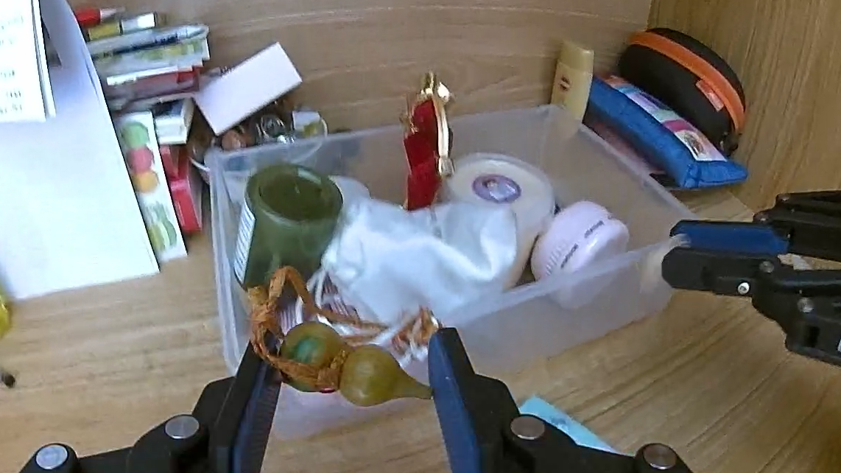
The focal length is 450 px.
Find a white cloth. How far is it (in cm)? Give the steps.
Pixel: (392, 261)
Endpoints: (323, 258), (512, 264)
Apparent size = sqrt((512 - 323)**2 + (264 - 258)**2) = 189 px
Real size ~ 7.6 cm
Distance = focal length * real size / apparent size = 450 * 7.6 / 189 = 18.1 cm
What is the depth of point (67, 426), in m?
0.20
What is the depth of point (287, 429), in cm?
19.5
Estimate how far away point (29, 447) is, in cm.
17.9
